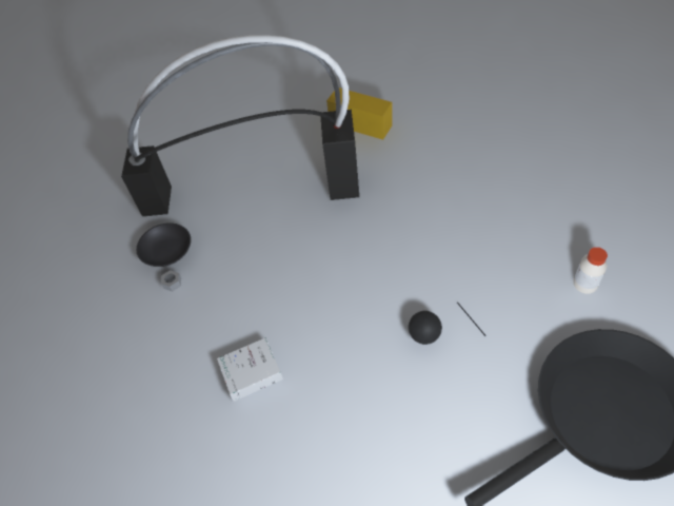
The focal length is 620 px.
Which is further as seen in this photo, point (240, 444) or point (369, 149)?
point (369, 149)

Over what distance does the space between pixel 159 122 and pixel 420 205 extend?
64.4 cm

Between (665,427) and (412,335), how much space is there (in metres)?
0.408

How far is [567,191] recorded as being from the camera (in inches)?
47.84

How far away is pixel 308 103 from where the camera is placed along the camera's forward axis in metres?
1.436

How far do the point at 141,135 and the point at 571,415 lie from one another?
1066 mm

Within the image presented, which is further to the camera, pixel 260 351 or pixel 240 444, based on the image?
pixel 260 351

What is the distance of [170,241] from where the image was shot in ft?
3.992

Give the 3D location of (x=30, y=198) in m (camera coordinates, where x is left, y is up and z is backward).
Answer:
(0.642, 0.114, -1.324)

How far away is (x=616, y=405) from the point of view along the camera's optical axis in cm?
94.5

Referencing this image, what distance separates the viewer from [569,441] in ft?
3.014

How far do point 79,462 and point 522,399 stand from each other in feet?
2.292

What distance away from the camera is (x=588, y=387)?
0.966 m

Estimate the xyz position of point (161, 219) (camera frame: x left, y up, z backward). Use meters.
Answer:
(0.352, 0.067, -1.258)

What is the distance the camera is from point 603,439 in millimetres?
916

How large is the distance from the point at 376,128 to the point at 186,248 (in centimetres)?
47.2

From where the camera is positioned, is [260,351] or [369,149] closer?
[260,351]

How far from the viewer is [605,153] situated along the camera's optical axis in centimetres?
126.8

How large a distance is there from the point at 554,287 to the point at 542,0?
91.1cm

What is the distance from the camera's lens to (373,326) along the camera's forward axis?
1.071m

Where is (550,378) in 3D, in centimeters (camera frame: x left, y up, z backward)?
(-33.8, -20.0, -96.6)
